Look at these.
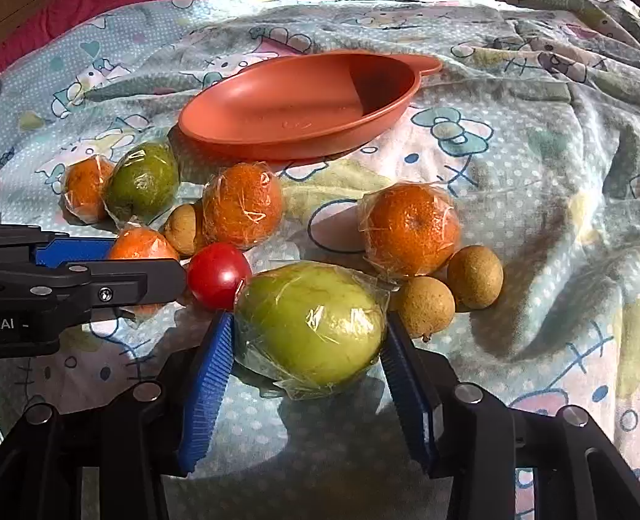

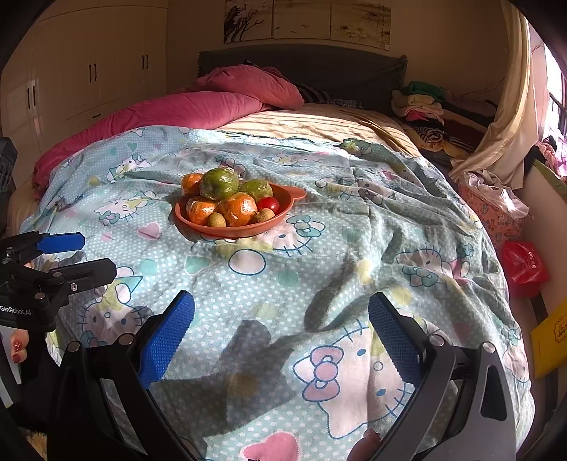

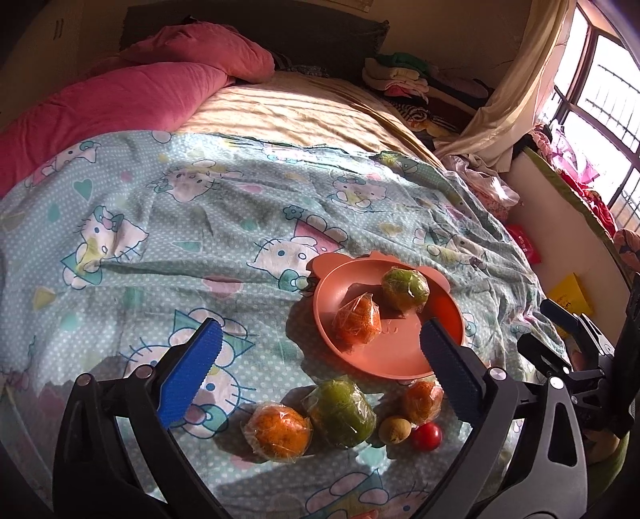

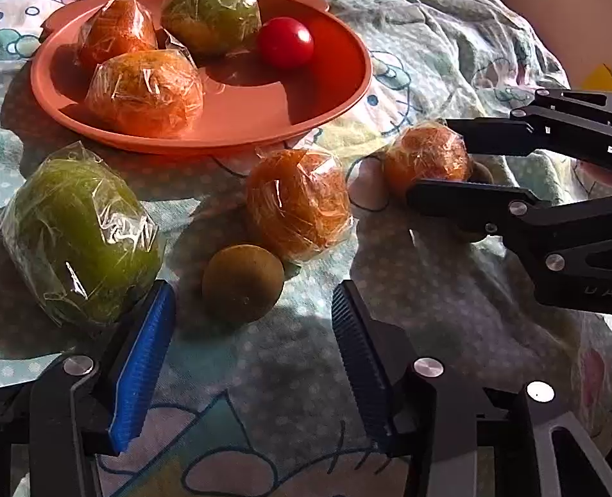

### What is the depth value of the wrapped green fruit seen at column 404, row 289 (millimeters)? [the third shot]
224

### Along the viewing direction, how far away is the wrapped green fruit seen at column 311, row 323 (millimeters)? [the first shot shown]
104

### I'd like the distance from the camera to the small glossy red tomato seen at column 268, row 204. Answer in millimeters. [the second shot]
256

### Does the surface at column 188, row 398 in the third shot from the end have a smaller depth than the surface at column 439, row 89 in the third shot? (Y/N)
Y.

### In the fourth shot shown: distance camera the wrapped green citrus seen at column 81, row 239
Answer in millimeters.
87

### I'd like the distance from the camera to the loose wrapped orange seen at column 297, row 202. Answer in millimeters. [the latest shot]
123

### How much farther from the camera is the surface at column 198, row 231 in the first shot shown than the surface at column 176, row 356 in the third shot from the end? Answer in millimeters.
49

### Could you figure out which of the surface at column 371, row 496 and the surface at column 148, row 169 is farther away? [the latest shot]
surface at column 148, row 169

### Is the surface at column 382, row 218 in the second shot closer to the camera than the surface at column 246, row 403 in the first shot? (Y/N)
N.

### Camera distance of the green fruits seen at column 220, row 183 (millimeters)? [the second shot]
233

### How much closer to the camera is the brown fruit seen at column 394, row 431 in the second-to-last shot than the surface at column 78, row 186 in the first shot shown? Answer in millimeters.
48

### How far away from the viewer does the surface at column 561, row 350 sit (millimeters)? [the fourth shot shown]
143

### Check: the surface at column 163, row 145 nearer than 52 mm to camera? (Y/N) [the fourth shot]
N.

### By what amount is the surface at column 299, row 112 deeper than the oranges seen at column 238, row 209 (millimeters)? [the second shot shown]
757

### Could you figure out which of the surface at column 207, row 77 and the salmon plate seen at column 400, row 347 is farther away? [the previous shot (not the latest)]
surface at column 207, row 77

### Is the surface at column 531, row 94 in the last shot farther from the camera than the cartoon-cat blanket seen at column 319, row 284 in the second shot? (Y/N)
Y.

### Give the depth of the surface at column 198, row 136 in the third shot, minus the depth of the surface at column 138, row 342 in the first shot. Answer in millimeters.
184

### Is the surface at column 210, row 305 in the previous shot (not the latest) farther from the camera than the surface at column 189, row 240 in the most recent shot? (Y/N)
Y.

